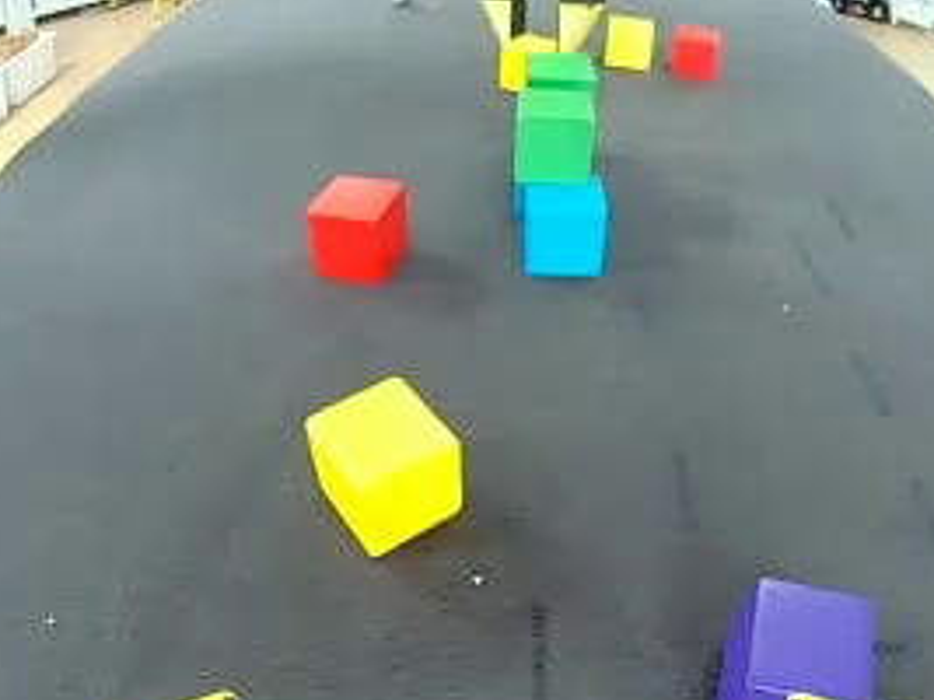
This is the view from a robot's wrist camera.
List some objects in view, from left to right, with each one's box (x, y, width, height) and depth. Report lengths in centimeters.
yellow cube: [304, 378, 161, 178]; 18.1 cm
red cube: [308, 175, 101, 112]; 26.1 cm
green cube: [514, 88, 84, 94]; 27.2 cm
blue cube: [518, 178, 91, 98]; 27.0 cm
green cube: [528, 52, 70, 42]; 29.0 cm
yellow cube: [605, 14, 49, 56]; 43.8 cm
red cube: [672, 24, 52, 56]; 43.2 cm

